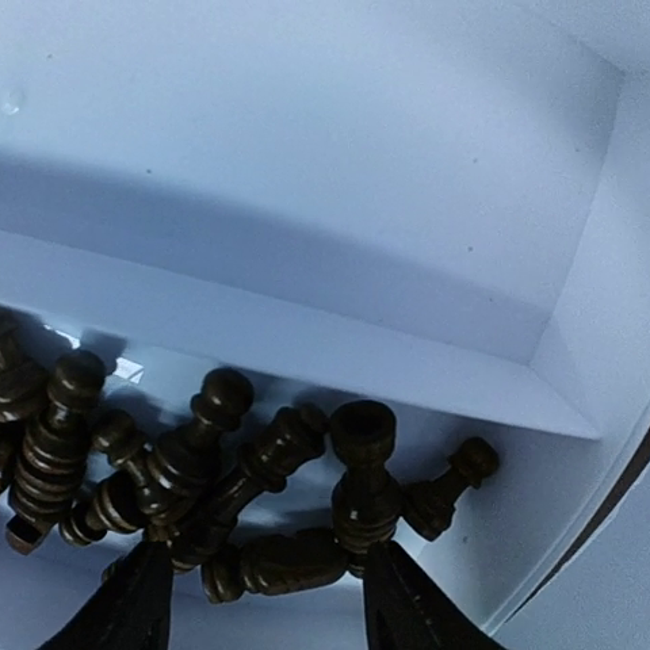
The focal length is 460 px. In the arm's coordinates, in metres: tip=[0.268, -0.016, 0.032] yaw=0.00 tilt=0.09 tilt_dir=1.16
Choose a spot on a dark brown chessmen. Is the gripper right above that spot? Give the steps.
Dark brown chessmen: at (429, 501)
Spot straight below the gripper: (264, 506)
Gap right in the image ≈ 0.041 m
Gap up in the image ≈ 0.005 m
Image right, in the arm's axes = (cos(yaw), sin(yaw)) = (cos(0.00), sin(0.00)) = (1.000, 0.000)
Image up, in the arm's axes = (-sin(yaw), cos(yaw)) = (0.000, 1.000)
Move = gap right · image right + gap up · image up = 0.041 · (1.000, 0.000) + 0.005 · (0.000, 1.000) = (0.041, 0.005) m
Target = tip + move = (0.268, -0.016) + (0.041, 0.005) = (0.309, -0.011) m
Distance to move = √(0.041² + 0.005²) = 0.041 m
Lined up (within 0.02 m)? 0.041 ≥ 0.02, so no
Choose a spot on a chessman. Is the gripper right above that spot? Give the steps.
Chessman: at (26, 423)
Spot straight below the gripper: (264, 506)
Gap right in the image ≈ -0.054 m
Gap up in the image ≈ 0.030 m
Image right, in the arm's axes = (cos(yaw), sin(yaw)) = (cos(0.00), sin(0.00)) = (1.000, 0.000)
Image up, in the arm's axes = (-sin(yaw), cos(yaw)) = (0.000, 1.000)
Move = gap right · image right + gap up · image up = -0.054 · (1.000, 0.000) + 0.030 · (0.000, 1.000) = (-0.054, 0.030) m
Target = tip + move = (0.268, -0.016) + (-0.054, 0.030) = (0.214, 0.014) m
Distance to move = √((-0.054)² + 0.030²) = 0.062 m
Lined up (within 0.02 m)? 0.062 ≥ 0.02, so no
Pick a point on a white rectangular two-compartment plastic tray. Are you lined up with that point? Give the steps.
White rectangular two-compartment plastic tray: at (410, 203)
Spot straight below the gripper: (264, 506)
Gap right in the image ≈ 0.031 m
Gap up in the image ≈ 0.075 m
Image right, in the arm's axes = (cos(yaw), sin(yaw)) = (cos(0.00), sin(0.00)) = (1.000, 0.000)
Image up, in the arm's axes = (-sin(yaw), cos(yaw)) = (0.000, 1.000)
Move = gap right · image right + gap up · image up = 0.031 · (1.000, 0.000) + 0.075 · (0.000, 1.000) = (0.031, 0.075) m
Target = tip + move = (0.268, -0.016) + (0.031, 0.075) = (0.299, 0.059) m
Distance to move = √(0.031² + 0.075²) = 0.081 m
Lined up (within 0.02 m)? 0.081 ≥ 0.02, so no
